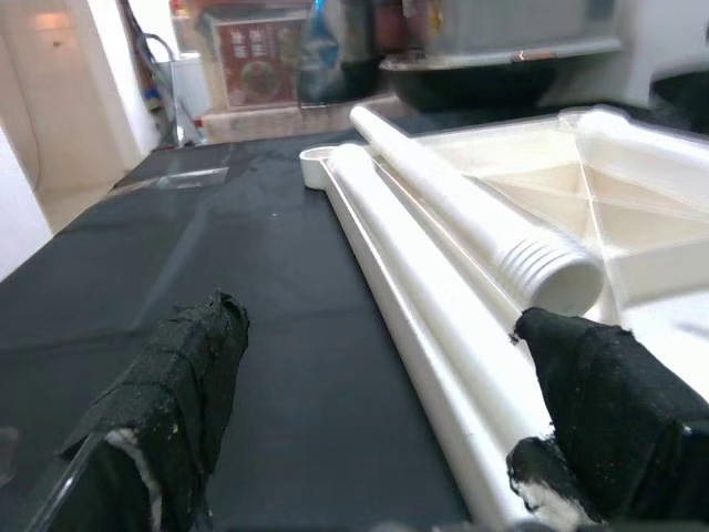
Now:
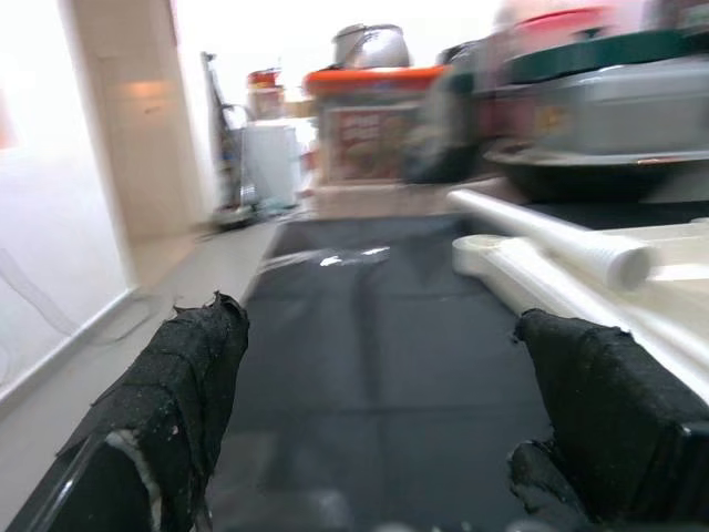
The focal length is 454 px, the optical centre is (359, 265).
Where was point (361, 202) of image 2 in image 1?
[261, 127]
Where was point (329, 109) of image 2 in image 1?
[216, 22]
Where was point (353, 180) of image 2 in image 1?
[251, 104]
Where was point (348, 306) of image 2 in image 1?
[162, 228]
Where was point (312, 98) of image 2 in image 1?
[197, 10]
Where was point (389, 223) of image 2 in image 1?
[261, 143]
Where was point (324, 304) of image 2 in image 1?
[138, 228]
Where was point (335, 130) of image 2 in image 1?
[225, 47]
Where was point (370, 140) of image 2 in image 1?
[263, 57]
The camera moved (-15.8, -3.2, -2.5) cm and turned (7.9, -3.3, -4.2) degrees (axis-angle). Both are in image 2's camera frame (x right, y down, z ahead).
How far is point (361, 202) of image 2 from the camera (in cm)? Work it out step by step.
In image 1: (261, 127)
Lens distortion: small
Corrected for the turn = (261, 127) rotated by (-7.9, 3.3, 4.2) degrees = (298, 189)
Disparity in x = 298 - 361 = -63 px
Pixels from centre = 298 - 359 = -61 px
Depth = (focal length * move right - pixels from centre * move ahead) / disparity = (454 * (-15.8) - (-61) * (-2.5)) / (-63) = (-7173.2 - 152.5) / (-63) = -7325.7 / (-63) = 116.3 cm
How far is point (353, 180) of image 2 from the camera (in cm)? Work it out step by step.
In image 1: (251, 104)
Lens distortion: small
Corrected for the turn = (251, 104) rotated by (-7.9, 3.3, 4.2) degrees = (291, 167)
Disparity in x = 291 - 353 = -62 px
Pixels from centre = 291 - 359 = -68 px
Depth = (focal length * move right - pixels from centre * move ahead) / disparity = (454 * (-15.8) - (-68) * (-2.5)) / (-62) = (-7173.2 - 170) / (-62) = -7343.2 / (-62) = 118.4 cm
